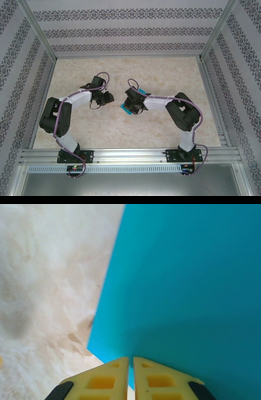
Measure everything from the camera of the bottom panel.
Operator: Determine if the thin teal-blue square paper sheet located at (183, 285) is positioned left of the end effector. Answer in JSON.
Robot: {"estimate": false}
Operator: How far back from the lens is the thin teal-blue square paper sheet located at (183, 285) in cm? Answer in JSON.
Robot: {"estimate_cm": 6.7}
